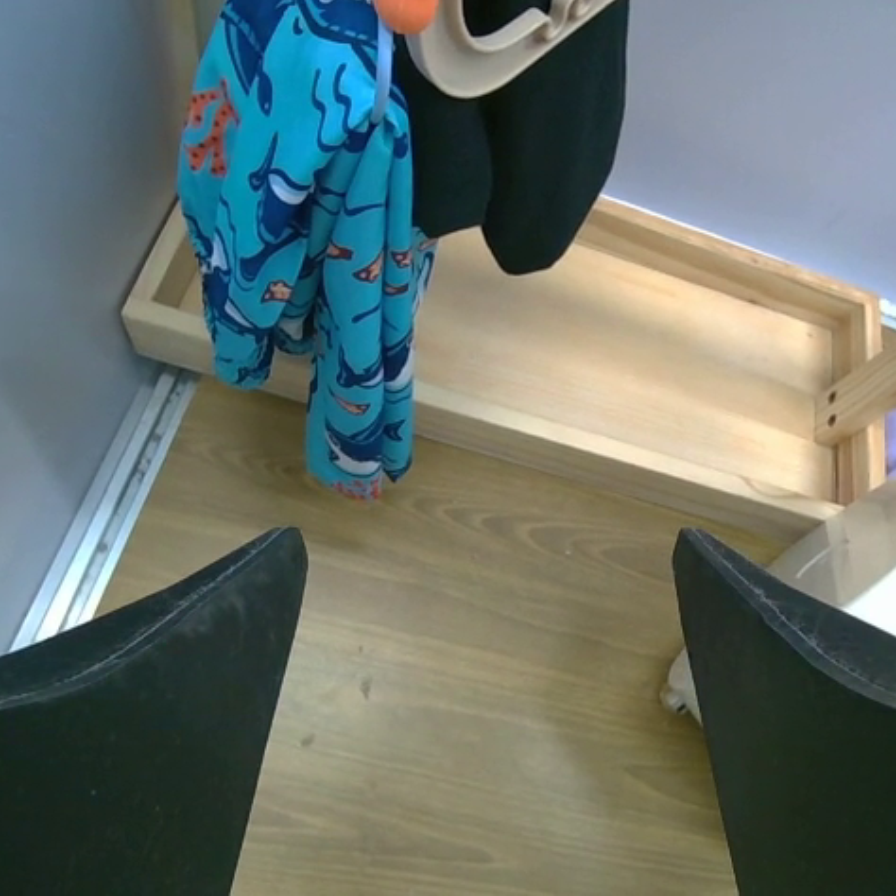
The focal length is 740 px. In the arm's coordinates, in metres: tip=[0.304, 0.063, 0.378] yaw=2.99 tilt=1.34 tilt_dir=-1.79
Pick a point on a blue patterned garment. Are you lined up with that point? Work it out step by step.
Blue patterned garment: pixel (316, 235)
Going straight down, the gripper lands at: (353, 724)
Gap right in the picture: about -0.046 m
Gap up in the picture: about 0.131 m
Picture right, in the arm's axes = (cos(yaw), sin(yaw)) = (cos(2.99), sin(2.99)) = (-0.989, 0.151)
Picture up, in the arm's axes = (-sin(yaw), cos(yaw)) = (-0.151, -0.989)
Move = gap right * picture right + gap up * picture up = -0.046 * (-0.989, 0.151) + 0.131 * (-0.151, -0.989) = (0.026, -0.137) m
Goal = tip + move = (0.304, 0.063) + (0.026, -0.137) = (0.330, -0.074) m
Distance to move = sqrt(0.026^2 + (-0.137)^2) = 0.139 m
Lined up (within 0.02 m)? 0.139 >= 0.02, so no
